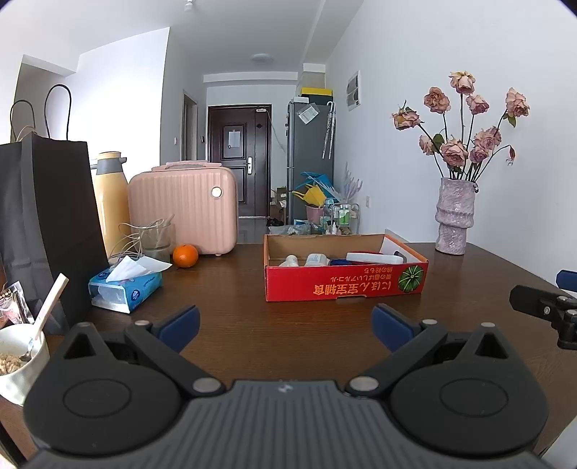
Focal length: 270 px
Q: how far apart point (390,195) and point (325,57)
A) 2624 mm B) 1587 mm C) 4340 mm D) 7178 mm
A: A)
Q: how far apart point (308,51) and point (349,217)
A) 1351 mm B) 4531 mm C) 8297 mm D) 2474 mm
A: D)
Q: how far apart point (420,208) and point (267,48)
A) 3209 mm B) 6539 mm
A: A)
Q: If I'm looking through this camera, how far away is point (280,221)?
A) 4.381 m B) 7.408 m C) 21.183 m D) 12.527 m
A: A)
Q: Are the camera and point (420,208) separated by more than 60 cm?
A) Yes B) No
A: A)
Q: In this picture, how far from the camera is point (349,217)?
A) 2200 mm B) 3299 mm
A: A)
